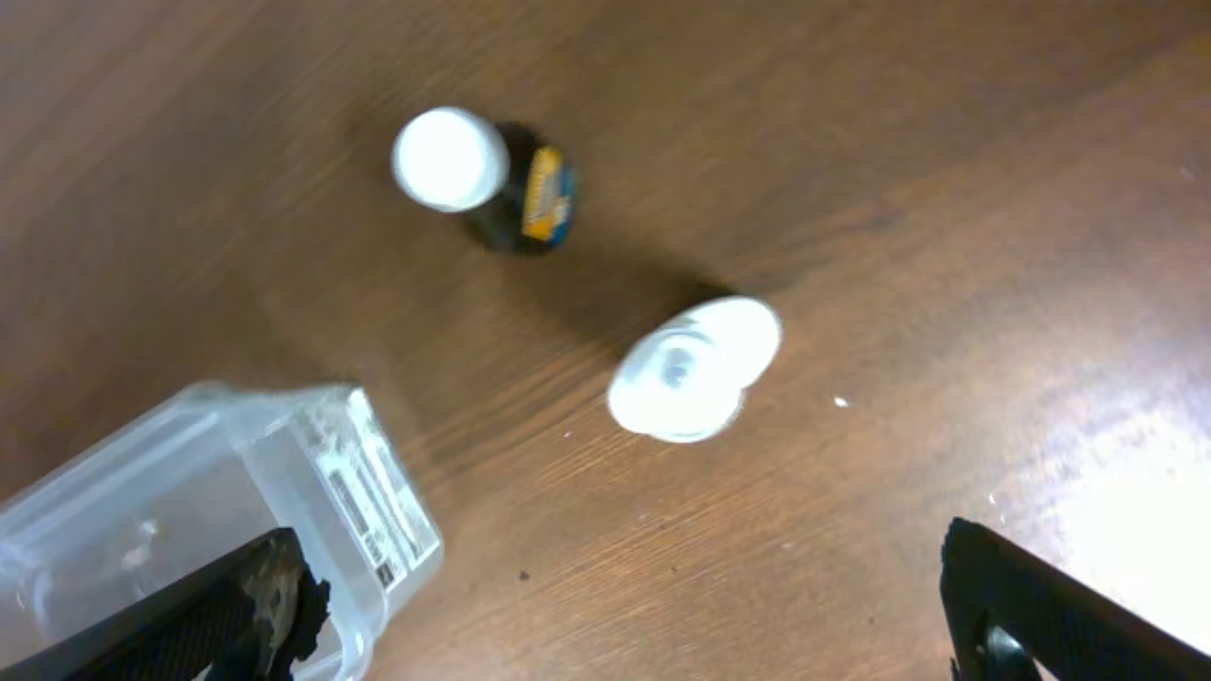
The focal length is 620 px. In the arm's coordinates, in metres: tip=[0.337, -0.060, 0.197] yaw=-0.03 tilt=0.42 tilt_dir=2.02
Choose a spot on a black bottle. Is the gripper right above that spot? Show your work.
Black bottle: at (475, 174)
Where the gripper would land: (688, 388)
Error right in the picture ≈ -0.060 m
Error up in the picture ≈ 0.081 m
Picture right, in the arm's axes = (cos(yaw), sin(yaw)) = (cos(-0.03), sin(-0.03)) = (1.000, -0.030)
Picture up, in the arm's axes = (-sin(yaw), cos(yaw)) = (0.030, 1.000)
Move = error right × picture right + error up × picture up = -0.060 × (1.000, -0.030) + 0.081 × (0.030, 1.000) = (-0.058, 0.083) m
Target = tip + move = (0.337, -0.060) + (-0.058, 0.083) = (0.279, 0.023) m
Distance to move = √((-0.058)² + 0.083²) = 0.101 m
Lined up (within 0.02 m)? 0.101 ≥ 0.02, so no
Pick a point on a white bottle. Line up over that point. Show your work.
White bottle: at (691, 369)
Where the gripper would land: (688, 388)
Error right in the picture ≈ 0.008 m
Error up in the picture ≈ 0.022 m
Picture right, in the arm's axes = (cos(yaw), sin(yaw)) = (cos(-0.03), sin(-0.03)) = (1.000, -0.030)
Picture up, in the arm's axes = (-sin(yaw), cos(yaw)) = (0.030, 1.000)
Move = error right × picture right + error up × picture up = 0.008 × (1.000, -0.030) + 0.022 × (0.030, 1.000) = (0.009, 0.022) m
Target = tip + move = (0.337, -0.060) + (0.009, 0.022) = (0.346, -0.038) m
Distance to move = √(0.009² + 0.022²) = 0.024 m
Lined up already (within 0.02 m)? 0.024 ≥ 0.02, so no
